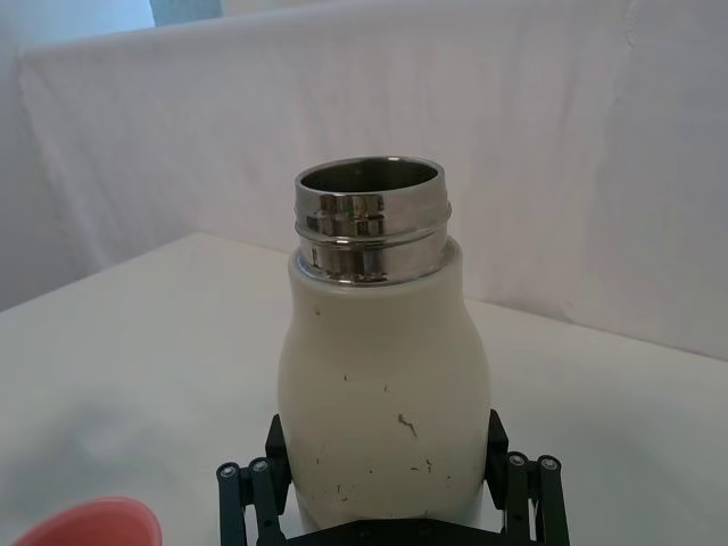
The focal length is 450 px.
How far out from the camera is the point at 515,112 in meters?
0.381

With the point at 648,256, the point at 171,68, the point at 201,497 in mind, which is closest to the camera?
the point at 201,497

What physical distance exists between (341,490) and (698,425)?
1.018ft

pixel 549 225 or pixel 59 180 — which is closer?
pixel 549 225

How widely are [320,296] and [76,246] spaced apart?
983 mm

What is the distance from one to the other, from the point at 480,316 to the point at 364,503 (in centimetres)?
35.7

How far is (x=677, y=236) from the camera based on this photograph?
0.354 meters

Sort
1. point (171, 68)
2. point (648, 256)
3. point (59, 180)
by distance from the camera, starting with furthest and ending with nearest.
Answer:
1. point (59, 180)
2. point (171, 68)
3. point (648, 256)

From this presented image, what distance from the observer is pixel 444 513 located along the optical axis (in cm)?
13.8

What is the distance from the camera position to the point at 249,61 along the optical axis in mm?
514

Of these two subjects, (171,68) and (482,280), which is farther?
(171,68)

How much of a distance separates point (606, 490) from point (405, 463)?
220mm

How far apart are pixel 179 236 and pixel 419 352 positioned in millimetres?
720

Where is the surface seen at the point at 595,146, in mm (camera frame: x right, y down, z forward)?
(183, -108, 358)

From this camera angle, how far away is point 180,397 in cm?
38.2

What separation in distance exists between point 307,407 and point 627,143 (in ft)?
1.108

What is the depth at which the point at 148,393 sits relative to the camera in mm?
391

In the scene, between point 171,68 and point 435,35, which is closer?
point 435,35

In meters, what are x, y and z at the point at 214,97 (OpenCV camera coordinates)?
(-0.195, -0.233, 0.567)

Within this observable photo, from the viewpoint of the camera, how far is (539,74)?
1.176 feet

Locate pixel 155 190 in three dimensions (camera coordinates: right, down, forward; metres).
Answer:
(-0.347, -0.147, 0.728)

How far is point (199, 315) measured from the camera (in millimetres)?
507

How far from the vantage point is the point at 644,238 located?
14.51 inches
